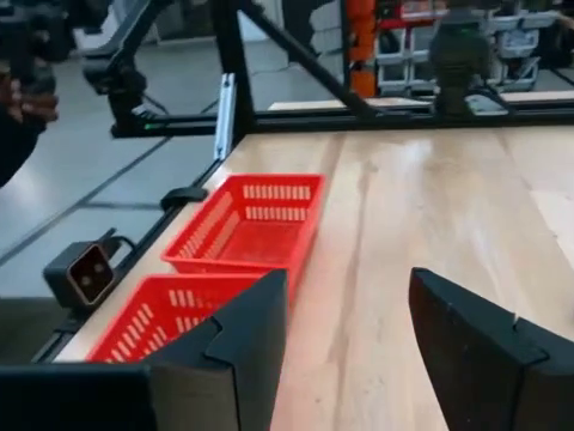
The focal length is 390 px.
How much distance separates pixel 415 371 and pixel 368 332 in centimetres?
4.6

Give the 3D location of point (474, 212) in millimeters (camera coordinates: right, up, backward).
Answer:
(204, 3, -410)

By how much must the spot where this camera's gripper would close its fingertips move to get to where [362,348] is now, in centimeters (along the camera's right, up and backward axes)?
(3.9, -7.9, -17.4)

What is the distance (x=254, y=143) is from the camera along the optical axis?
66.7 centimetres

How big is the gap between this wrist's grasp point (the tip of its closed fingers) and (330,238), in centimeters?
29.8

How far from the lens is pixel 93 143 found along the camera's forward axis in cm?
330.7

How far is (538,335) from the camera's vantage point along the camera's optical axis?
63mm

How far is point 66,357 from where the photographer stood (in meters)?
0.316

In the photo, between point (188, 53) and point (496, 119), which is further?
point (188, 53)

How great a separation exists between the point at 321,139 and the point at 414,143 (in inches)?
5.96

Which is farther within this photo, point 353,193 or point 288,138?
point 288,138

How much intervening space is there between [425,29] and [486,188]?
2.078 m

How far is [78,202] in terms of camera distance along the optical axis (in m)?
2.348

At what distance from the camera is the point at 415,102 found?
697 millimetres

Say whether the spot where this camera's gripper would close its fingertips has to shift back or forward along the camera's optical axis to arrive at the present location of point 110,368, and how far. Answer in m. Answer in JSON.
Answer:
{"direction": "back", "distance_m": 0.072}

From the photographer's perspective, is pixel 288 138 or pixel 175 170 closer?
pixel 288 138

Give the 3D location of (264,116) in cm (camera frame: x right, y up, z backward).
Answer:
(-4.0, 18.2, -72.0)

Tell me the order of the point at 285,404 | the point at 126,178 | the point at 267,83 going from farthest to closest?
the point at 267,83 → the point at 126,178 → the point at 285,404

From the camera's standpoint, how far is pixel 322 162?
57.1cm

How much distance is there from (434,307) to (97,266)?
343mm

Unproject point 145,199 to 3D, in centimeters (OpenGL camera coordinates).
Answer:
(-82.0, 9.4, -230.9)

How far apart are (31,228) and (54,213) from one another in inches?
5.75

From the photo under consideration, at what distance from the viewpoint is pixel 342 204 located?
461 millimetres

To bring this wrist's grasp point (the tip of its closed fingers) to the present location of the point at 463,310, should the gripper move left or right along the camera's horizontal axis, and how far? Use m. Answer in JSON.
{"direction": "right", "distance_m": 0.018}

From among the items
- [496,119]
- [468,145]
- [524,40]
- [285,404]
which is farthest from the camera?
[524,40]

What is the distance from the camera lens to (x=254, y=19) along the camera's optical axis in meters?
0.603

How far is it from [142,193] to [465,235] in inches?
88.90
